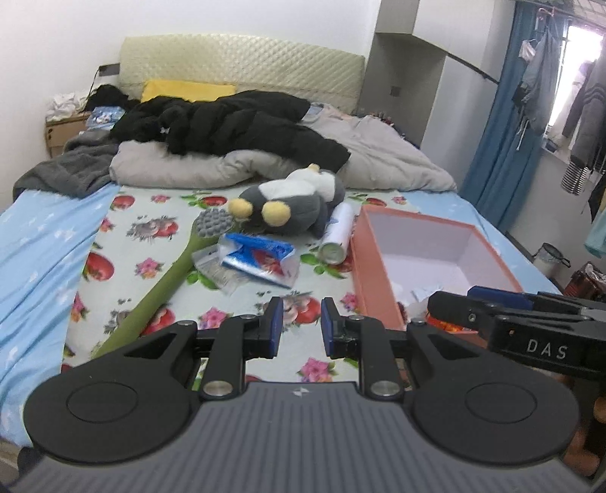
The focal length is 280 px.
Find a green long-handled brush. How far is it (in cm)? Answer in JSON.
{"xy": [171, 273], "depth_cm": 46.0}
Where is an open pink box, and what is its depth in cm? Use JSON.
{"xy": [428, 262], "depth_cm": 65.7}
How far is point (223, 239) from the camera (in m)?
0.534
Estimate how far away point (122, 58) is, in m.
1.384
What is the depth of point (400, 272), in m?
0.609
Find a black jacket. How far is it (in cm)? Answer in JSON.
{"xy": [235, 125], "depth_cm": 80.2}
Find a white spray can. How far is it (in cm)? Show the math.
Position in the image: (337, 235)
Edge pixels: (326, 230), (350, 235)
Size in pixels = √((350 - 326)² + (235 - 230)²) = 25 px
Physical size ≈ 5.5 cm
Depth = focal length · physical size / size in pixels = 280 · 5.5 / 25 = 61.6 cm
